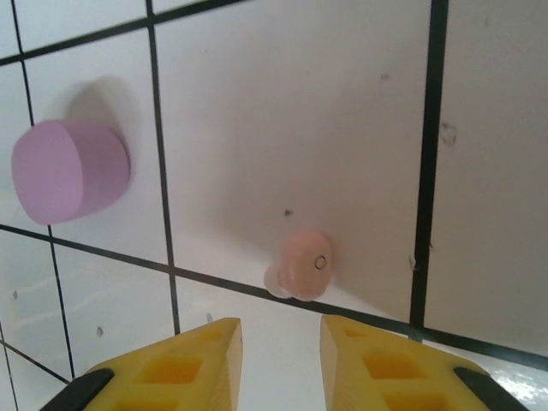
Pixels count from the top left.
To grab the pale pink earbud at (301,276) from the side while staying clear of the white tile at (98,81), approach from its left or right side, camera's view?

Right.

In standard image coordinates, where y grows downward, which of the white tile at (98,81) or the pale pink earbud at (301,276) has the smaller y value?

The white tile.

From the camera's view, can you rule out the pale pink earbud at (301,276) being to the left of the white tile at (98,81)?

Yes.

If a grayscale depth render shows close things white and distant things black, which would be blacker, the pale pink earbud at (301,276) or the white tile at (98,81)?

The white tile.

